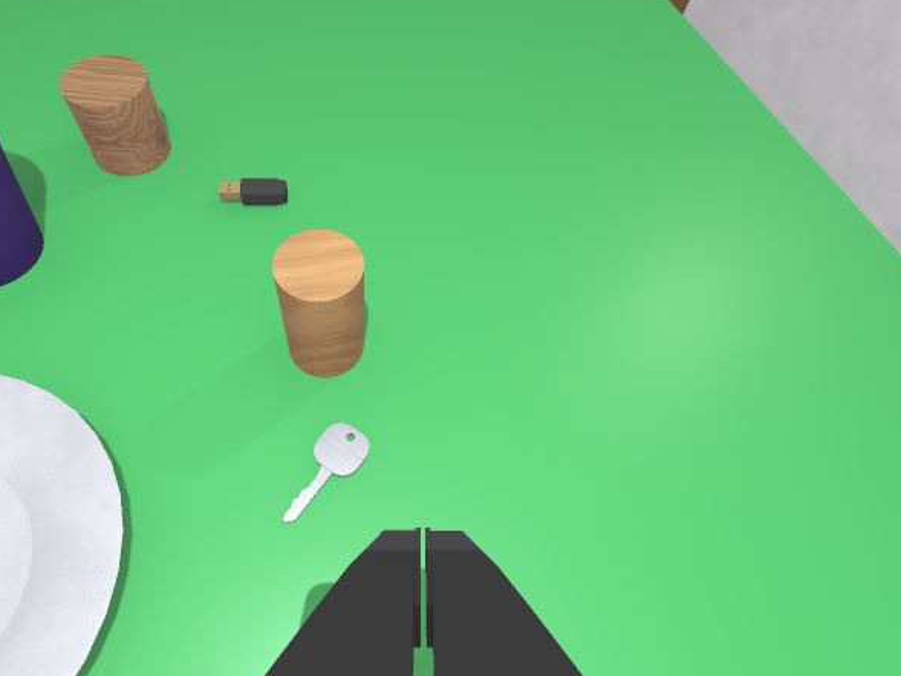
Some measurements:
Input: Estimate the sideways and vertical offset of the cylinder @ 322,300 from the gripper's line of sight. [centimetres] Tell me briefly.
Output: Just 3.9 centimeters left and 4.2 centimeters up.
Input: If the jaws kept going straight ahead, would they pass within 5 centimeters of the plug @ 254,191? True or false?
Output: False.
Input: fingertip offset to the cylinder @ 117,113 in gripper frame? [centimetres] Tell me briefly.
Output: 15.8 centimeters left, 12.8 centimeters up and 20.1 centimeters forward.
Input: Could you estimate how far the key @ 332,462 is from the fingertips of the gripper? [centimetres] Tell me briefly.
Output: roughly 13.5 centimeters
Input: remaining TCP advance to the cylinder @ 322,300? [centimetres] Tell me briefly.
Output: Still 10.8 centimeters.
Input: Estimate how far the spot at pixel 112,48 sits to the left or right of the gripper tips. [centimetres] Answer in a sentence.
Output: I'd say 20.7 centimeters left.
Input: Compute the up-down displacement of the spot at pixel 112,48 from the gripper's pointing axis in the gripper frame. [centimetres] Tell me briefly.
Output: Around 18.8 centimeters up, I think.
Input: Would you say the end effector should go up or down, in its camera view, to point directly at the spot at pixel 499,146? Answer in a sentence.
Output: Camera frame says up.
